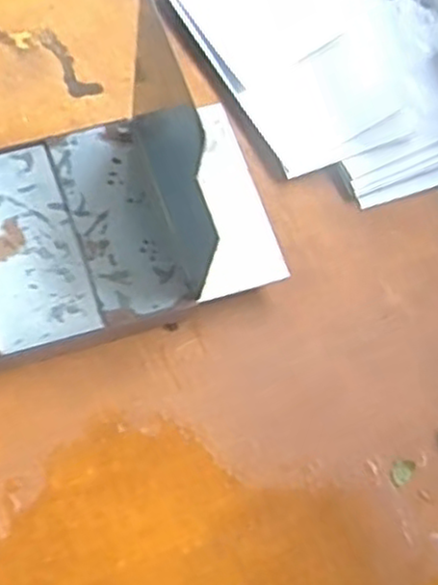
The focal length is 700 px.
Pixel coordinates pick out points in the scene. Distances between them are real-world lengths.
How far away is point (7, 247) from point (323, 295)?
274mm

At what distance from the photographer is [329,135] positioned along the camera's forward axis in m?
0.665

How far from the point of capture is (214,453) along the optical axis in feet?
1.821

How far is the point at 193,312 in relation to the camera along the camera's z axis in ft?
1.957

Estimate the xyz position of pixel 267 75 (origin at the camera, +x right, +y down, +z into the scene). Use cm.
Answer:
(4.2, -19.9, 68.9)

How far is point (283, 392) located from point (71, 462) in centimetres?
18.4

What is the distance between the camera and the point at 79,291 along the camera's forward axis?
0.563m

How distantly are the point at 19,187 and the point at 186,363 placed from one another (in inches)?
8.10

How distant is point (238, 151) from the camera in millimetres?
643

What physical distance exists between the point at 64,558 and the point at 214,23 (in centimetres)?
52.1

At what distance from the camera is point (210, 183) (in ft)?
2.006

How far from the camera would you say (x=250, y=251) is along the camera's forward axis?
0.601m

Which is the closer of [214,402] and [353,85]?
[214,402]

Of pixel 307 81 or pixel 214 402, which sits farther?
pixel 307 81

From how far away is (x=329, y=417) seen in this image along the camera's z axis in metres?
0.585

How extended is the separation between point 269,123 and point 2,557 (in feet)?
1.453

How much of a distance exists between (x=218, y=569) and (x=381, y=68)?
453 millimetres

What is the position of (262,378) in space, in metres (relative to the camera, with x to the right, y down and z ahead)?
(0.035, 0.073, 0.590)

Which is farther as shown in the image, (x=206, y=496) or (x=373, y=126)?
(x=373, y=126)

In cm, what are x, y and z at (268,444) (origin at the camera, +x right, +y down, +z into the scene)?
(3.9, 12.4, 56.6)

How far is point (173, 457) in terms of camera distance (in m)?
0.550
